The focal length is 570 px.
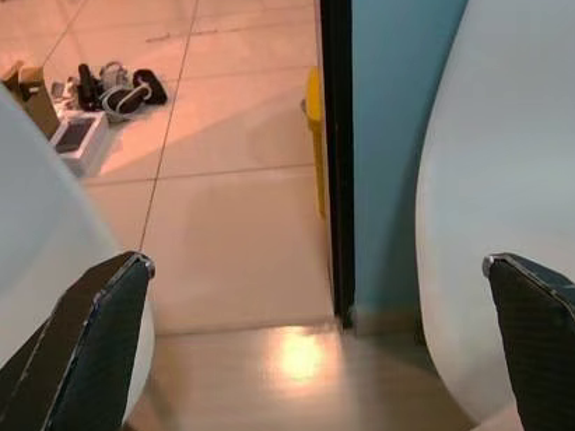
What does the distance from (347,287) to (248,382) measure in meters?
0.24

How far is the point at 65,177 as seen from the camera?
72.9 centimetres

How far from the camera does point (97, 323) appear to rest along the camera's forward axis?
83 mm

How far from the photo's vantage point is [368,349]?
101.5 cm

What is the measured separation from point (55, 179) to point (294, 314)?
0.53 meters

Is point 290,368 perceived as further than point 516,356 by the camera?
Yes

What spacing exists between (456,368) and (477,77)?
0.32 metres

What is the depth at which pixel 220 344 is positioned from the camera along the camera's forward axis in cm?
105.3

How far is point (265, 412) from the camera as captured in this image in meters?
0.94

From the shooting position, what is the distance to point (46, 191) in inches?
28.53

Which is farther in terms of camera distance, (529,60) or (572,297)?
(529,60)

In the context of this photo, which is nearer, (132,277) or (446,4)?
(132,277)

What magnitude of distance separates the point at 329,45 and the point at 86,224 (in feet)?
1.24

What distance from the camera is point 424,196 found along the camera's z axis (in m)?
0.67

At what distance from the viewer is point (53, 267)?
70.0 cm

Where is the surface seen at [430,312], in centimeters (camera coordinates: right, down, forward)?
(14.2, 9.7, 57.0)

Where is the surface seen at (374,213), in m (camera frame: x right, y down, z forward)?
(0.130, -0.003, 0.861)
